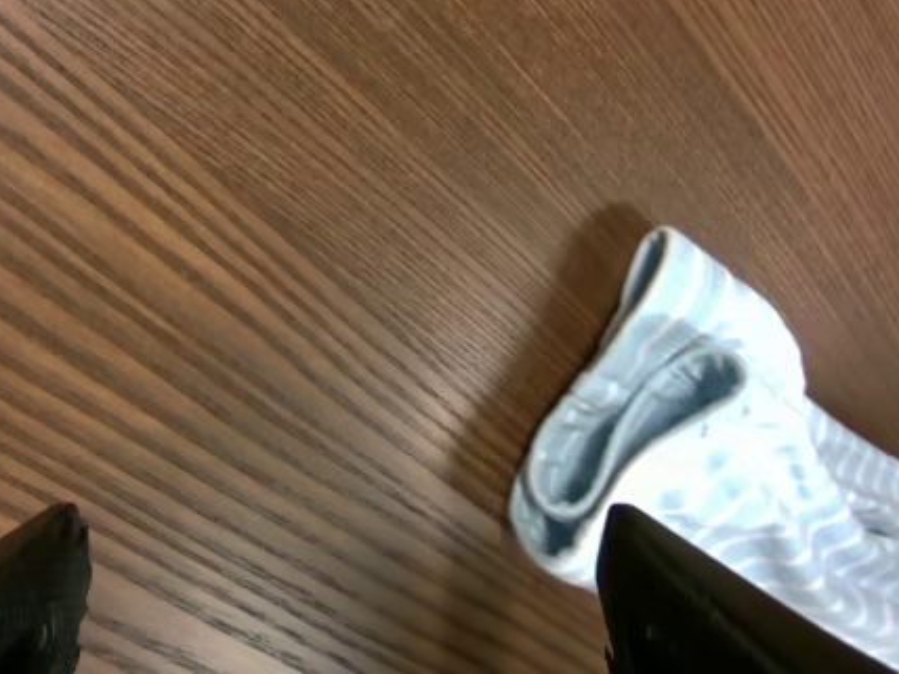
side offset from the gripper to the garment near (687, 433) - 0.11 m right
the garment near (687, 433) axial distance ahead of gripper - 0.10 m
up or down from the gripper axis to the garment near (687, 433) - down
